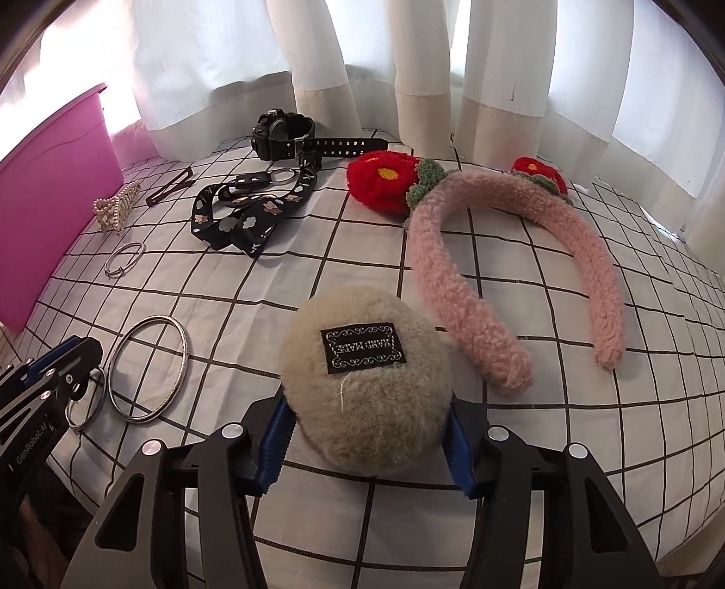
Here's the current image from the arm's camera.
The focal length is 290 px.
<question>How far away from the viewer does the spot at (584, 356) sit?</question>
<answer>124 millimetres</answer>
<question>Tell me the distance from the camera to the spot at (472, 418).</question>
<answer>80 millimetres</answer>
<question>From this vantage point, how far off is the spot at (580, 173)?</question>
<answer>226 millimetres</answer>
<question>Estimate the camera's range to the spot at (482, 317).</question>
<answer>116 millimetres</answer>
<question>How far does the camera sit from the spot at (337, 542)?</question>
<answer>81 millimetres</answer>
